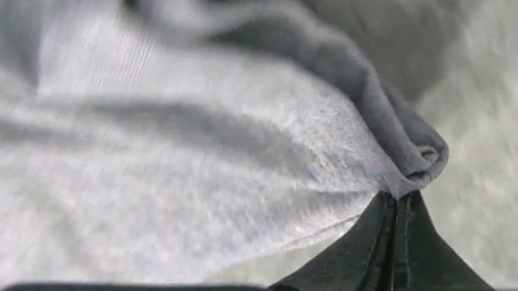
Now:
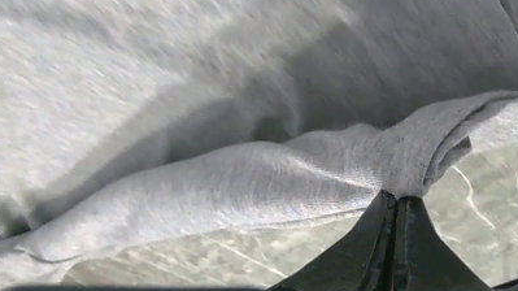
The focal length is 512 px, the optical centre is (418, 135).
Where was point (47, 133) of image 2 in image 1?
out of view
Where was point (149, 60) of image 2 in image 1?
out of view
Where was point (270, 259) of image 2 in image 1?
out of view
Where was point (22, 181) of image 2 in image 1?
out of view
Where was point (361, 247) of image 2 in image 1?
on the gripper
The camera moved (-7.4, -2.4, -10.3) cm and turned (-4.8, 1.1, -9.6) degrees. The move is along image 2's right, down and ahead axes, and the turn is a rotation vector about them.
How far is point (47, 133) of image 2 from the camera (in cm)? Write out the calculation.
In image 1: out of view, so can't triangulate
Depth by eye ≈ 29.8 cm
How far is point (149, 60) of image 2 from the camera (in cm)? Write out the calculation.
In image 1: out of view, so can't triangulate
Depth by eye ≈ 24.0 cm
